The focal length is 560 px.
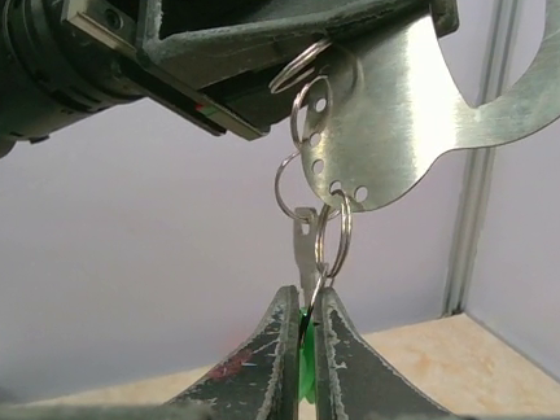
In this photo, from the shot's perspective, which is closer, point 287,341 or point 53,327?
point 287,341

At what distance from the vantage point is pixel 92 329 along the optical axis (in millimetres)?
746

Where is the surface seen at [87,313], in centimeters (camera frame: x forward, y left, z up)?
(73.5, 24.4, -13.2)

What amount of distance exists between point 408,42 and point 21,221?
624mm

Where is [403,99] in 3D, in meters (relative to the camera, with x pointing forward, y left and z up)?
(0.138, -0.031, 0.028)

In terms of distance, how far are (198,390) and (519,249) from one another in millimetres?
859

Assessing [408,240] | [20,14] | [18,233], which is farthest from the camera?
[408,240]

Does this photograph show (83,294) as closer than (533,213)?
Yes

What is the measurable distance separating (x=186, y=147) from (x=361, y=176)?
0.592 m

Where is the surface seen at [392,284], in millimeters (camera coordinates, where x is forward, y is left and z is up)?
(921, -188, -124)

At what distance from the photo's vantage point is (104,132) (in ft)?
2.203

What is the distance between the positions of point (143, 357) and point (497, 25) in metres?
0.705

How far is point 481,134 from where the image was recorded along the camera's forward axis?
12.2 cm

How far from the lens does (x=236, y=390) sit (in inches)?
3.22

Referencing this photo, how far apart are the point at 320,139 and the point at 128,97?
0.107m

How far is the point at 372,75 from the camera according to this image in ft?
0.479

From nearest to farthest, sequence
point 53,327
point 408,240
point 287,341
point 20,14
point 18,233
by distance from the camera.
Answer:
point 287,341 < point 20,14 < point 18,233 < point 53,327 < point 408,240

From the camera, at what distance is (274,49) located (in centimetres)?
15.9

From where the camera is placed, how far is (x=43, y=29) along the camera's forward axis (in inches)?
8.21

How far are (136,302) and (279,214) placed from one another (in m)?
0.224

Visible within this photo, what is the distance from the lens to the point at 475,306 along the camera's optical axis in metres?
0.946

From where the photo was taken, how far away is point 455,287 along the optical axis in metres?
0.963

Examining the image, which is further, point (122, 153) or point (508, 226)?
point (508, 226)
